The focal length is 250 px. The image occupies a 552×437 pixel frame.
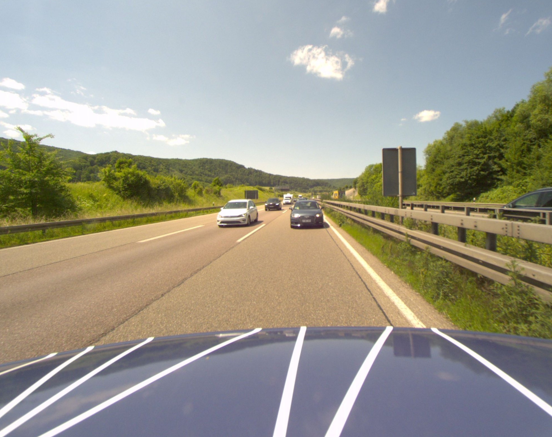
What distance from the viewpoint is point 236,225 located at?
14.4m

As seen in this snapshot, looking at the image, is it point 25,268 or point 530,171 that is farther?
point 530,171

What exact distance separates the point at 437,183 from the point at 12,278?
51.6 m

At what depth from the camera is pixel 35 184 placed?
1772cm

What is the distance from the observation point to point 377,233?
8.51 meters

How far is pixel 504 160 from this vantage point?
2755cm

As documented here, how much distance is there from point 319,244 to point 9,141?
20266 mm

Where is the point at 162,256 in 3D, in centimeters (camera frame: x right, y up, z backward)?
(-341, -112, -846)

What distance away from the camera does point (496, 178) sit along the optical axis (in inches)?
1214

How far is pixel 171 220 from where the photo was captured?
73.6 ft

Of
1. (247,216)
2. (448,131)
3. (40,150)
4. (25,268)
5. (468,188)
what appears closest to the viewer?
(25,268)

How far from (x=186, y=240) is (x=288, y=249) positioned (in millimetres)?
5153

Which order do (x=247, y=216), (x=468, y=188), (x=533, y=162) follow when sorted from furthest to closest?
(x=468, y=188), (x=533, y=162), (x=247, y=216)

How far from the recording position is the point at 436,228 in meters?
4.50

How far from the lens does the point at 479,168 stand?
31.2m

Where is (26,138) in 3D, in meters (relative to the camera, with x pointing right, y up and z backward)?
(-15.31, 5.05, -17.47)

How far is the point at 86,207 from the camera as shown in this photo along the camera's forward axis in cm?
2251

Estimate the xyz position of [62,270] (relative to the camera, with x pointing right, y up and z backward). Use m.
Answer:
(-5.37, -1.28, -7.33)

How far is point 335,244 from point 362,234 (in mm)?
1352

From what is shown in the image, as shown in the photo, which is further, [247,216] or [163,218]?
[163,218]

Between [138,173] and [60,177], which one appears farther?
[138,173]

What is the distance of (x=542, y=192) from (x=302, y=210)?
26104mm

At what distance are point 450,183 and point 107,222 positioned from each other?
140ft
